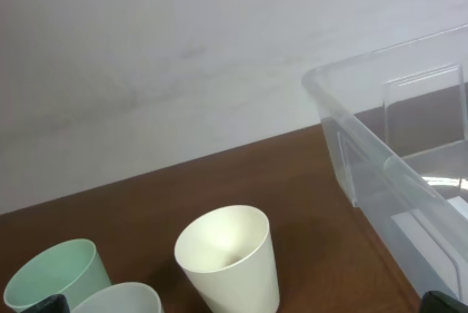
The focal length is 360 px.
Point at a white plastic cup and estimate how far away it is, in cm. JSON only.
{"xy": [223, 256], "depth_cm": 32.9}
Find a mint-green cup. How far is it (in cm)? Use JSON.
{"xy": [63, 272], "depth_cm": 33.8}
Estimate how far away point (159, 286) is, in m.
0.378
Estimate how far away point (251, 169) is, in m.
0.546
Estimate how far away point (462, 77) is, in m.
0.417
